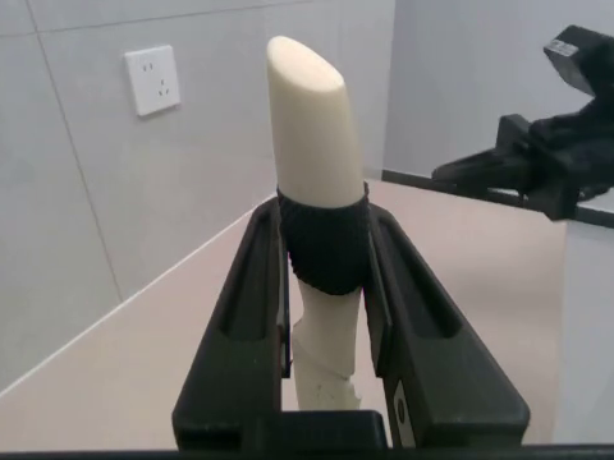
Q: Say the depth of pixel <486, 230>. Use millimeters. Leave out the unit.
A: 878
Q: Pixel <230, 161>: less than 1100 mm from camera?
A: yes
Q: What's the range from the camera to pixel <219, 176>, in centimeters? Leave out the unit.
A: 81.7
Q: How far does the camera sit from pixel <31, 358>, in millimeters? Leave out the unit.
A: 553
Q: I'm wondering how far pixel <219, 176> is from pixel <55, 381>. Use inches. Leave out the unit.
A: 17.7
